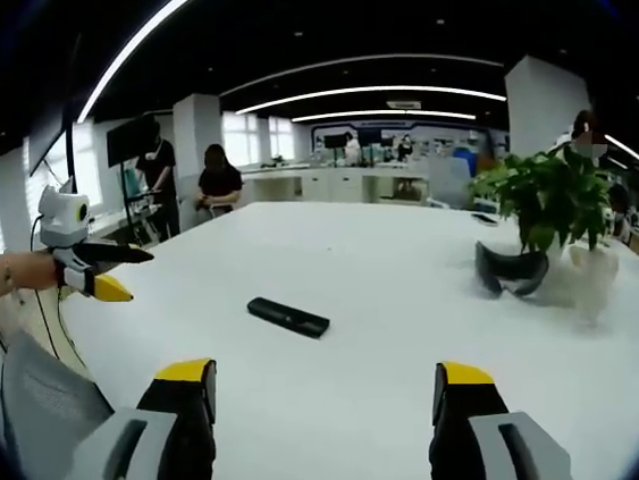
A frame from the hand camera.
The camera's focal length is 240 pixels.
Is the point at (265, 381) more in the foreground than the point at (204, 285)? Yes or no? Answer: Yes.
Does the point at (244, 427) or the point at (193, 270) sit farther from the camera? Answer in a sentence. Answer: Out of the point at (244, 427) and the point at (193, 270), the one further from the camera is the point at (193, 270).
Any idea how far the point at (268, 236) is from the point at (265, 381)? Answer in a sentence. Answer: The point at (268, 236) and the point at (265, 381) sit about 557mm from each other.
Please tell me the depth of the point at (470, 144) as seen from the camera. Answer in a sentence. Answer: The picture puts the point at (470, 144) at a depth of 3935mm.
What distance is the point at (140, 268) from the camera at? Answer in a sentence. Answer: The distance from the camera to the point at (140, 268) is 593mm.
